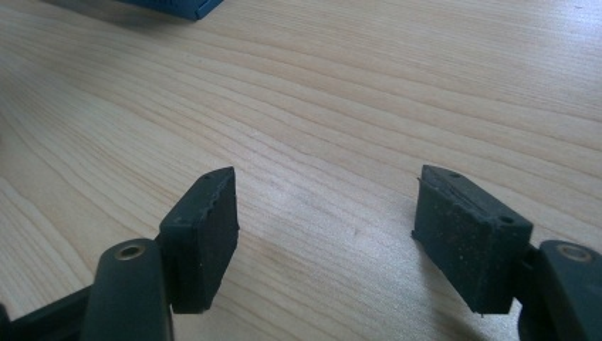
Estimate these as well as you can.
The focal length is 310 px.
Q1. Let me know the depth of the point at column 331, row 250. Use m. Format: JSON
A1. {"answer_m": 0.11}

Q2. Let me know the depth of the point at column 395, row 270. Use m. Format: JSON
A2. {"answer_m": 0.10}

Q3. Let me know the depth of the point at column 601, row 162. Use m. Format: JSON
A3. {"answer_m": 0.11}

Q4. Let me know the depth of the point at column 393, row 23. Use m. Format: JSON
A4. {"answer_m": 0.17}

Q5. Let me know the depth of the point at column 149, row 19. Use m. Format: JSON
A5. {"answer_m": 0.23}

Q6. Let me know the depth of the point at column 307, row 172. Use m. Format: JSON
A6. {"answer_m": 0.13}

